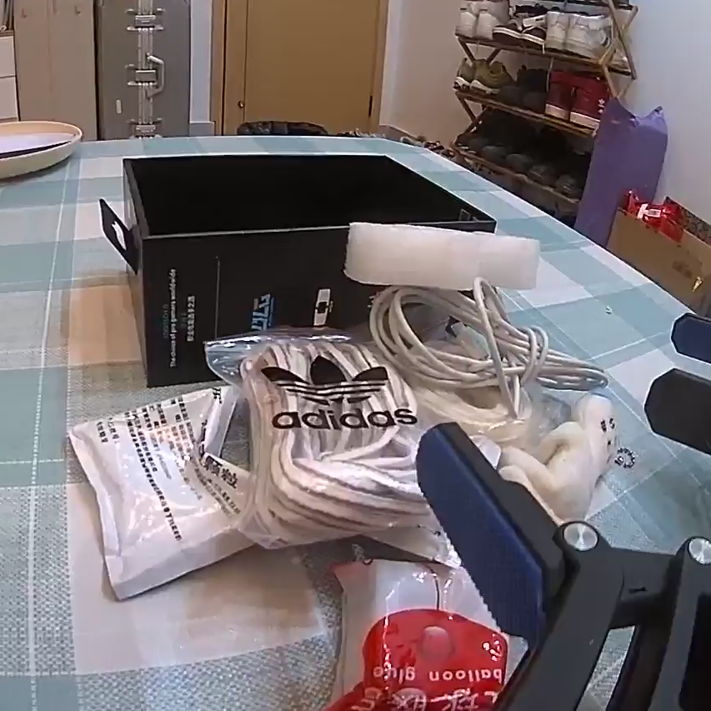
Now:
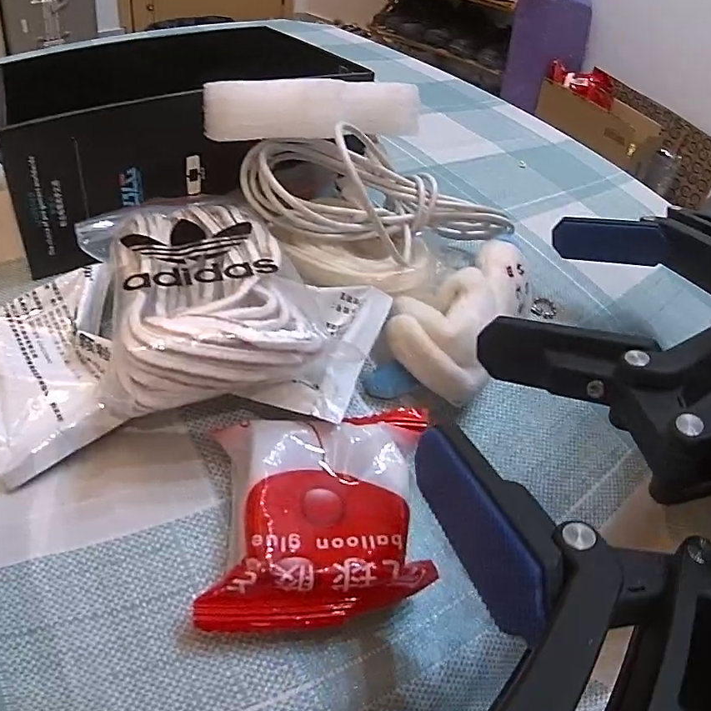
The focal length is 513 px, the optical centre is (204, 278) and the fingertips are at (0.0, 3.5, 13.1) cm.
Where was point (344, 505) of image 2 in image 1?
[454, 642]
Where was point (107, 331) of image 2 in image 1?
[238, 458]
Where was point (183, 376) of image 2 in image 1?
[327, 518]
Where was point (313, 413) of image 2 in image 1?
[435, 557]
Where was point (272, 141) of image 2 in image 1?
[408, 287]
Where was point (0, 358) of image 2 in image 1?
[118, 466]
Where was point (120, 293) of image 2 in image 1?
[265, 427]
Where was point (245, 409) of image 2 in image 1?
[366, 548]
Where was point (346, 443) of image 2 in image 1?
[459, 586]
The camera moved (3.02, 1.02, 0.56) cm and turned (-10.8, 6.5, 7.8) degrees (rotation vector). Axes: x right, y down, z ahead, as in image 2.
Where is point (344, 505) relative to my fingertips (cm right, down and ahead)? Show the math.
In image 1: (454, 642)
Lens distortion: too large to triangulate
Depth ≈ 11.5 cm
Right of the camera ≈ 3.5 cm
Down from the camera ≈ 5.6 cm
From the fingertips = (right, down, depth) - fingertips = (3.5, 5.6, 11.5) - (0.0, 3.5, 13.1) = (3.5, 2.1, -1.6) cm
Would closing now pinch that exact spot? maybe
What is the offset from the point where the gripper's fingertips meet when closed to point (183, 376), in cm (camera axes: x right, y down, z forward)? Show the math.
In image 1: (327, 518)
Lens distortion: too large to triangulate
Depth ≈ 13.1 cm
Right of the camera = (x - centre x) × depth / focal length = (183 - 204) × 13.1 / 513 = -0.5 cm
Down from the camera = (y - centre y) × depth / focal length = (376 - 278) × 13.1 / 513 = 2.5 cm
From the fingertips = (right, down, depth) - fingertips = (-0.5, 2.5, 13.1) - (0.0, 3.5, 13.1) = (-0.5, -1.0, 0.0) cm
Would closing now pinch that exact spot? yes
